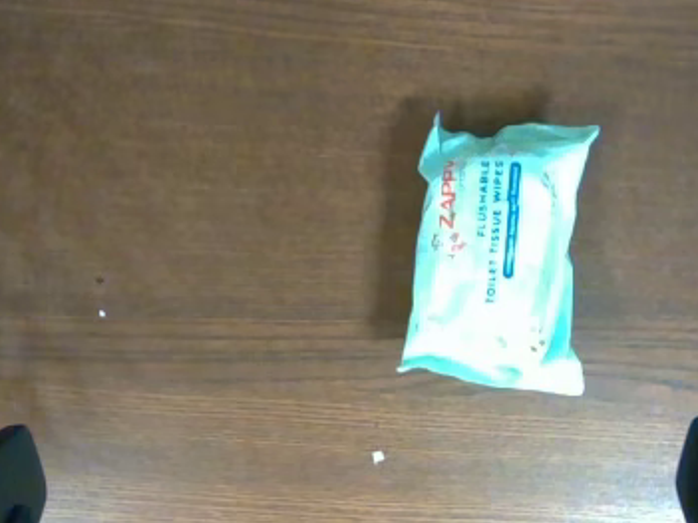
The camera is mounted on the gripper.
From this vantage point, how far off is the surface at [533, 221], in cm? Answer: approximately 27.6 cm
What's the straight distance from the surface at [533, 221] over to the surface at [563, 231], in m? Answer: approximately 0.016 m
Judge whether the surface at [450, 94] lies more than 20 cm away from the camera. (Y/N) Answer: Y
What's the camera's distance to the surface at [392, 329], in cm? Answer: approximately 32.1 cm
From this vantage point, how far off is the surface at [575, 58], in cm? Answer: approximately 31.1 cm
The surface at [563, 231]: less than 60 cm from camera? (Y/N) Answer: Y
